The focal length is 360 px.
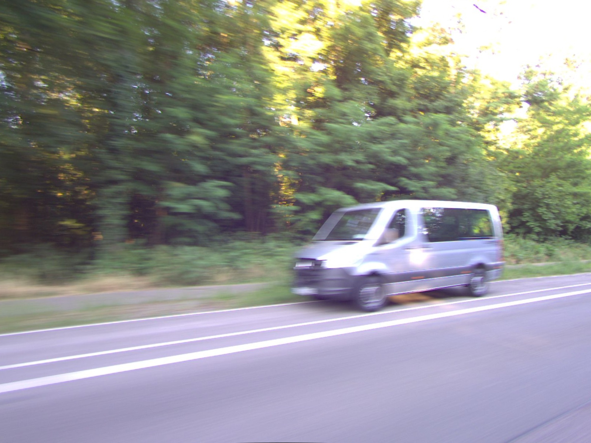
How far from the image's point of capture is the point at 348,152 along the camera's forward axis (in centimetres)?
1580

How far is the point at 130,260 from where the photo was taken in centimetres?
1106

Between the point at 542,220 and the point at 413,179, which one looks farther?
the point at 542,220

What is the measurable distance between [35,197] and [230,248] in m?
9.12

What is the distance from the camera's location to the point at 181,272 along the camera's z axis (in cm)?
1117

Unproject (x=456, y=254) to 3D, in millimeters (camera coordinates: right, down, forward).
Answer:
(3862, 774, 8853)

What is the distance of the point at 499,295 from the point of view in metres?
8.99

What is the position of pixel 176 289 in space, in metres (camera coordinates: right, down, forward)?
(-3.33, 1.83, 10.02)

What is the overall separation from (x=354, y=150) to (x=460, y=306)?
10.3 m

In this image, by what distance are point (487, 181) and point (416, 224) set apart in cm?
1255

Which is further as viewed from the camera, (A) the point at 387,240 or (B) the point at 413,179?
(B) the point at 413,179

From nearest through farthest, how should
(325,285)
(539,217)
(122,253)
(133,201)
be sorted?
(325,285) → (122,253) → (133,201) → (539,217)

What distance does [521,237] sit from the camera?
23.1 meters

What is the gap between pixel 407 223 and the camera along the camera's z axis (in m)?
8.12

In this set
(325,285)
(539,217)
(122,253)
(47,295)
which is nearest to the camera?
(325,285)

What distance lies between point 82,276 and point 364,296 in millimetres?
8987

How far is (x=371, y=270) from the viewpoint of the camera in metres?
7.61

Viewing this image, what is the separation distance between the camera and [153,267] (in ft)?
36.1

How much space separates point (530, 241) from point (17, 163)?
1018 inches

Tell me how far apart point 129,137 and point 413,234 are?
9066 millimetres

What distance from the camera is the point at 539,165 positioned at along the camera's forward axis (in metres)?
26.4

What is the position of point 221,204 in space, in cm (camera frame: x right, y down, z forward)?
(-274, -61, 1338)

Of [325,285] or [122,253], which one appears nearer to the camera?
[325,285]
